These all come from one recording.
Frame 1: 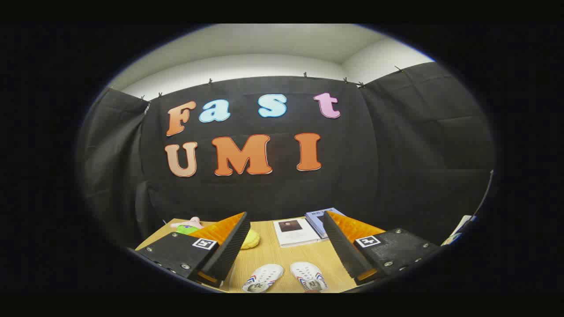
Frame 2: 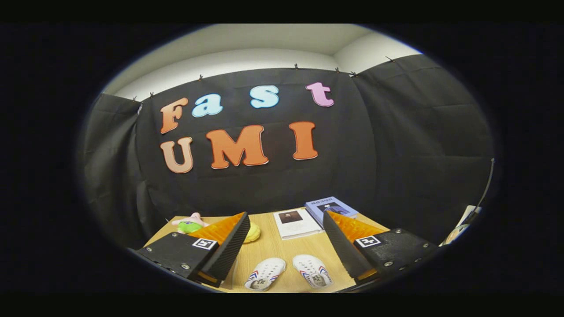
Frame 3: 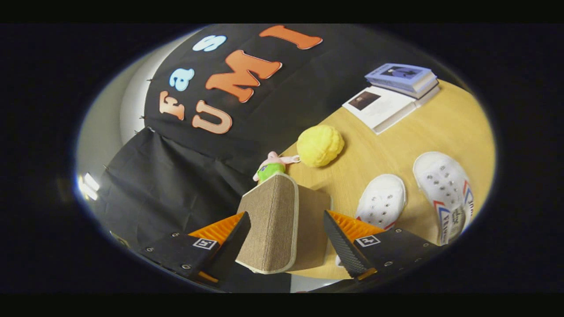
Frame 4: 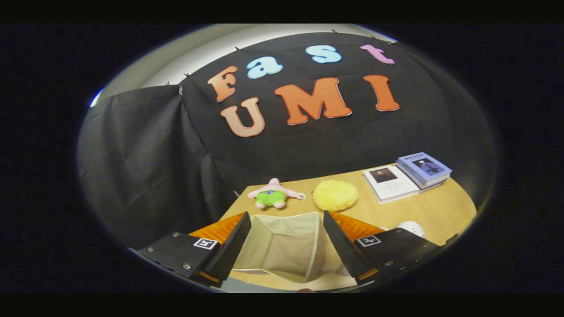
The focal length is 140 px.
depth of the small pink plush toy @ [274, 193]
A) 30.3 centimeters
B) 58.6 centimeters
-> B
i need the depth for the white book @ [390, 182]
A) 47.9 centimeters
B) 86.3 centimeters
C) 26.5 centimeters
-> A
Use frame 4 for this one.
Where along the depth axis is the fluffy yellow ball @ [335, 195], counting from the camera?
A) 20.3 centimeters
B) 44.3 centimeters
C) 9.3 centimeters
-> B
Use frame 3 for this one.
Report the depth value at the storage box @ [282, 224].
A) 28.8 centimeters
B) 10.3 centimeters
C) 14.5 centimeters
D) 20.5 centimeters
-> D
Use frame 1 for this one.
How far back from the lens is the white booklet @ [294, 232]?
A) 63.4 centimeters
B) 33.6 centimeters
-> A
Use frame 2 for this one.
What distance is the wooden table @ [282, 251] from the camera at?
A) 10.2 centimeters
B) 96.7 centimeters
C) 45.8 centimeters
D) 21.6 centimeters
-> C
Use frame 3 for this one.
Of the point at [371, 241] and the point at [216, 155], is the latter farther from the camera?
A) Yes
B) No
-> A
